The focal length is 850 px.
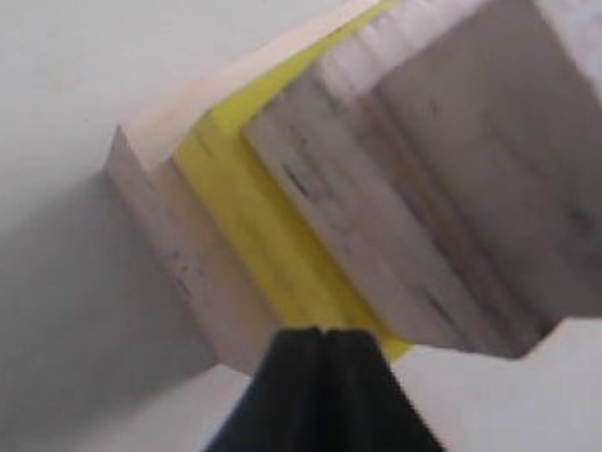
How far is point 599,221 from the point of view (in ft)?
0.291

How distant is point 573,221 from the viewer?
9.3cm

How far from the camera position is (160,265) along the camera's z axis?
0.289 metres

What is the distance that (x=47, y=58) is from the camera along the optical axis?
283mm

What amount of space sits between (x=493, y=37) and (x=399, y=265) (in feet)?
0.169

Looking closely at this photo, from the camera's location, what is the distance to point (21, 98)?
0.920 ft

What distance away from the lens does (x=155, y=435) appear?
0.285 meters

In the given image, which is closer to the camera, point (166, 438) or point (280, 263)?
point (280, 263)

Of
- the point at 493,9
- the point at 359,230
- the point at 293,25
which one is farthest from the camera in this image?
the point at 293,25

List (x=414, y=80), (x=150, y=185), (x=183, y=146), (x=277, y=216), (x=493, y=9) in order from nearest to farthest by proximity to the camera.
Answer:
(x=493, y=9)
(x=414, y=80)
(x=277, y=216)
(x=183, y=146)
(x=150, y=185)

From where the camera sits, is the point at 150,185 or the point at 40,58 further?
the point at 40,58

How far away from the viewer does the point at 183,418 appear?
28.8 cm

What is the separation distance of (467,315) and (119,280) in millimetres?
186

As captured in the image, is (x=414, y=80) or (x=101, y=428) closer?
(x=414, y=80)

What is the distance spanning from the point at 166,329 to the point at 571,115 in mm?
223

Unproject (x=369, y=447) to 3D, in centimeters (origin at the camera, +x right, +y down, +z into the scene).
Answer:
(0.7, 2.2, 8.7)

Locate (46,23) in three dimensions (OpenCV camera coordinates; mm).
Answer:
(-85, -67, 284)

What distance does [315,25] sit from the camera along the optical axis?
0.746ft

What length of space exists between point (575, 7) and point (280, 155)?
0.076m

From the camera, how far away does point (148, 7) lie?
294mm

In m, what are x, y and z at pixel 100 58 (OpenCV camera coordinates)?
(-0.068, -0.057, 0.288)

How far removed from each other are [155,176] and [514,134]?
0.135 m

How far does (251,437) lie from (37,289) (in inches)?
8.09
